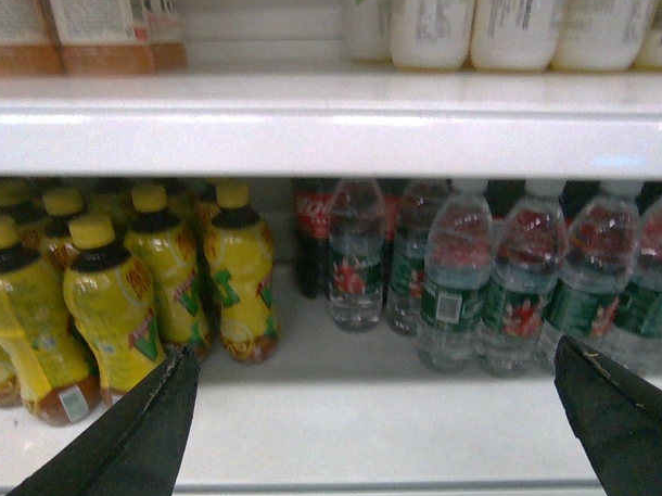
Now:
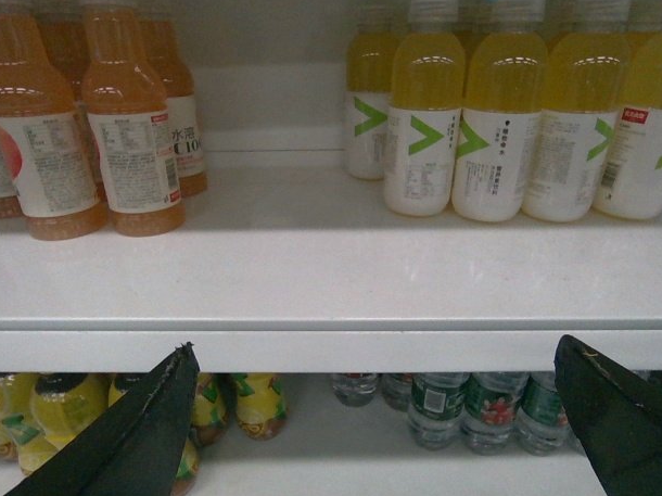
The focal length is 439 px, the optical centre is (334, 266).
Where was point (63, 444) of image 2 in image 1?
[11, 341]
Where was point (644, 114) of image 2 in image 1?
out of view
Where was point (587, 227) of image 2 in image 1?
[634, 76]
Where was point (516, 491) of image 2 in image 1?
[542, 413]
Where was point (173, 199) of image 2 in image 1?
[138, 36]
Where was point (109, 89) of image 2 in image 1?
out of view
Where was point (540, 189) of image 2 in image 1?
[580, 27]
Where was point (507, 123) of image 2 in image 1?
out of view
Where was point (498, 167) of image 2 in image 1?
out of view
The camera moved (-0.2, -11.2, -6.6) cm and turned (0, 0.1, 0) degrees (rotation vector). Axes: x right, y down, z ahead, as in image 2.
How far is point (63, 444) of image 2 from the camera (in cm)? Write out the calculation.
Match in image 1: (11, 341)
Lens distortion: small
With the camera's turn undone = (11, 341) rotated by (0, -0.1, 0) degrees = (10, 341)
Parallax in y = 341 − 444 = -103 px
Pixels from centre = 341 − 266 = 75 px
Depth = (focal length × move down − pixels from centre × move ahead) ÷ parallax = (439 × (-11.2) − 75 × (-6.6)) ÷ (-103) = (-4916.8 − (-495)) ÷ (-103) = -4421.8 ÷ (-103) = 42.9 cm
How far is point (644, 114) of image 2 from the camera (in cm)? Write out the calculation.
Match in image 1: out of view, so can't triangulate
Depth ≈ 36.8 cm
